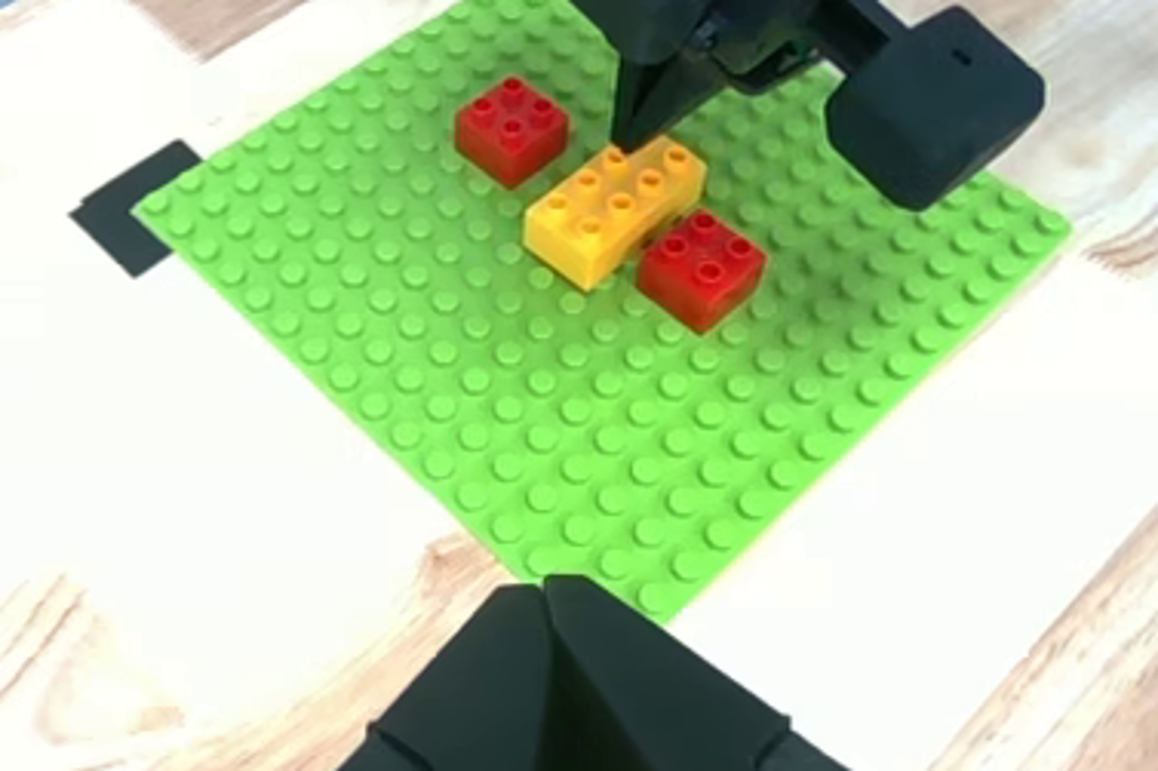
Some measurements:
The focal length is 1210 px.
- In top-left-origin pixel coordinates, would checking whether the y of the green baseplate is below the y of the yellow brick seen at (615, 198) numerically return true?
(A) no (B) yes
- A
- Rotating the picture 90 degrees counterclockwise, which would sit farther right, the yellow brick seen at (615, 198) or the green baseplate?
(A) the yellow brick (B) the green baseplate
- B
